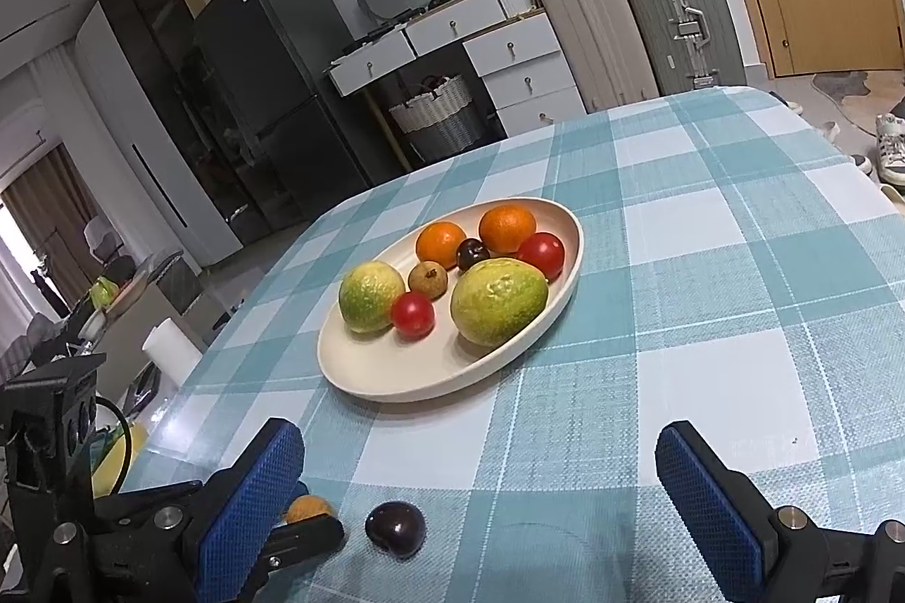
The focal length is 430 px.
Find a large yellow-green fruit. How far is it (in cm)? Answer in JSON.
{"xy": [500, 295], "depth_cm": 22.0}
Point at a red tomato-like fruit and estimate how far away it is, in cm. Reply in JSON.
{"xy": [414, 317], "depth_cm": 28.0}
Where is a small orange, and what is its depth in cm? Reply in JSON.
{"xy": [508, 225], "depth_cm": 30.0}
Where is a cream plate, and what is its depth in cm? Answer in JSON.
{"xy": [379, 368], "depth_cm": 28.6}
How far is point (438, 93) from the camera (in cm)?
180.0
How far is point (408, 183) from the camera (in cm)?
60.6
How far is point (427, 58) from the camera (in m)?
1.947
